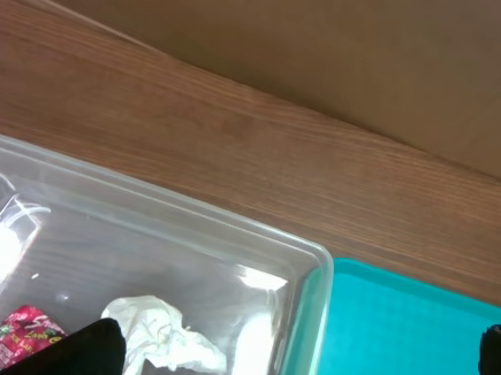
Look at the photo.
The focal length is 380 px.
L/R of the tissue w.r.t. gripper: left
